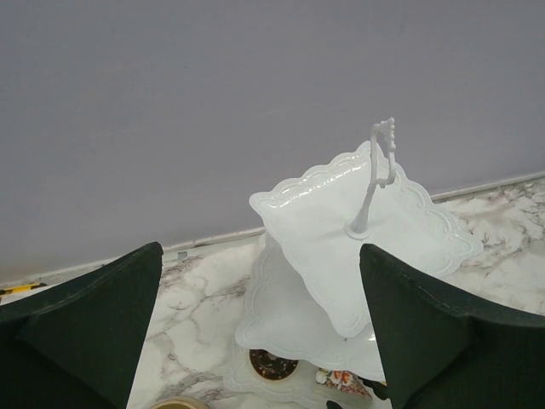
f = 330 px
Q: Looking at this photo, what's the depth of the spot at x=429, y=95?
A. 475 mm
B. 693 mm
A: A. 475 mm
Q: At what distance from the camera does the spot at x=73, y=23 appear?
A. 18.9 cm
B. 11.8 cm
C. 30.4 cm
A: C. 30.4 cm
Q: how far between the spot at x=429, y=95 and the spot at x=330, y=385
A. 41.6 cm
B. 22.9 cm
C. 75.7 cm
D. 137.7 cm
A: A. 41.6 cm
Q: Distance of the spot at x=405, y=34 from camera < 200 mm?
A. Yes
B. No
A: B. No
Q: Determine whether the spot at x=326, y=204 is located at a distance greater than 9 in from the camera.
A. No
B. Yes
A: B. Yes
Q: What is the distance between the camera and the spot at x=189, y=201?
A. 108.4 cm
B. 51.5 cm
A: B. 51.5 cm
